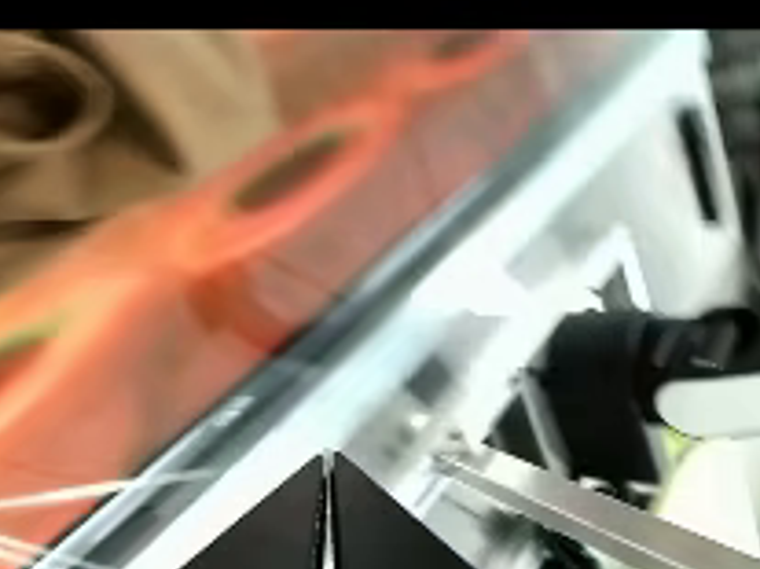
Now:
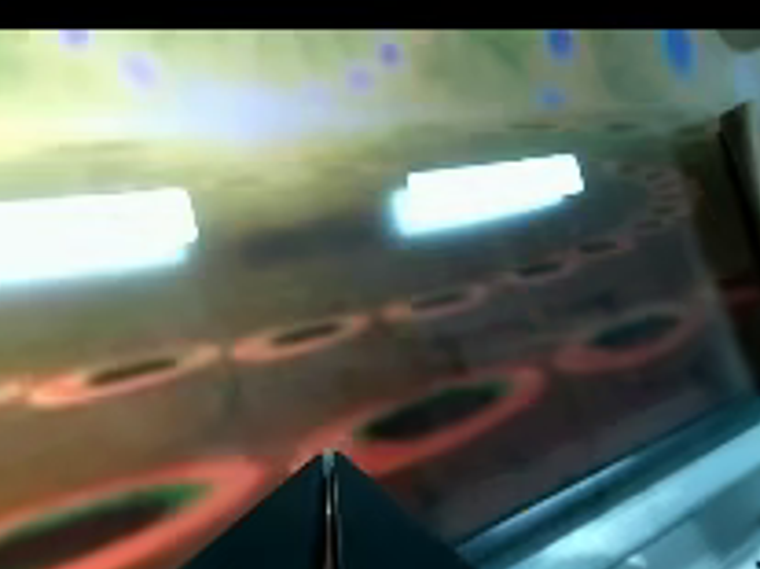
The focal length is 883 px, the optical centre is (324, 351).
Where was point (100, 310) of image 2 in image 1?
out of view
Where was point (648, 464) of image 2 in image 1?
[482, 210]
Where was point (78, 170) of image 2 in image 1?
out of view
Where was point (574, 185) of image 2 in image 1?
out of view
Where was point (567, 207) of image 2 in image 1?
out of view
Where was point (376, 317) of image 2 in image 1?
hidden
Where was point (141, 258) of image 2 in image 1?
out of view
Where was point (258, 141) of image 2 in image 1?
out of view
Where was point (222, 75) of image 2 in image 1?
out of view
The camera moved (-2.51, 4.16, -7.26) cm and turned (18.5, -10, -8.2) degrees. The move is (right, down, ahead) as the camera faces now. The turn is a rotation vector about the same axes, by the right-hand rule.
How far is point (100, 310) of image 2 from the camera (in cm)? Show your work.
Match in image 1: out of view, so can't triangulate
Depth ~ 44.8 cm
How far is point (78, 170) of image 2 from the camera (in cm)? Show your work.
Match in image 1: out of view, so can't triangulate
Depth ~ 45.1 cm
